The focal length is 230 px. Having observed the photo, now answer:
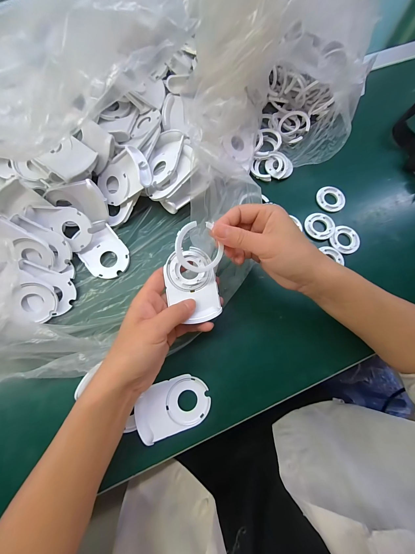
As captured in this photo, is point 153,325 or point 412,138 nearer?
point 153,325

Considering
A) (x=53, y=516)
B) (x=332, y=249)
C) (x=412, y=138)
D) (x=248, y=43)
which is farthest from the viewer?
(x=412, y=138)

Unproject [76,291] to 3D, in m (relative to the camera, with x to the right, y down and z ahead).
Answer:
(-0.177, 0.020, 0.313)

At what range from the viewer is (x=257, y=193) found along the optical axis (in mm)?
288

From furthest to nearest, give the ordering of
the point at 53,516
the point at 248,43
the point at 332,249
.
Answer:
1. the point at 332,249
2. the point at 248,43
3. the point at 53,516

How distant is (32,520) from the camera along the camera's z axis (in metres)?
0.191

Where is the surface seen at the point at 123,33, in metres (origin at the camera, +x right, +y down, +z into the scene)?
(-0.108, -0.314, 0.297)

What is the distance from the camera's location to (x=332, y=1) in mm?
279

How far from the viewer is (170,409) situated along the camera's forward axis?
0.875 ft

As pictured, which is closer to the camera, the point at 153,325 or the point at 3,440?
the point at 153,325

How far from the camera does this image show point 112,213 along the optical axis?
34.6 cm

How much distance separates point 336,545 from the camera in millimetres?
175

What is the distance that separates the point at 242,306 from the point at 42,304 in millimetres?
254

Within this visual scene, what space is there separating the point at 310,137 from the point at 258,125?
0.292ft

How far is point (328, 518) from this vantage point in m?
0.185

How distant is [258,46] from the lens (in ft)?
0.861

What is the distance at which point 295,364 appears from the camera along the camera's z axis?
0.980 ft

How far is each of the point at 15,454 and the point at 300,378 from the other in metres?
0.345

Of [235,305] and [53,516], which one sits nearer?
[53,516]

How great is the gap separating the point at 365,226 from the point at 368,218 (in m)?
0.018

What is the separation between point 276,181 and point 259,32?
0.176 metres

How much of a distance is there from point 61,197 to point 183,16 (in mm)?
251

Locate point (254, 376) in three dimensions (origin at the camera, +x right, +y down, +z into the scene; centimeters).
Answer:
(6.0, 12.5, 29.1)
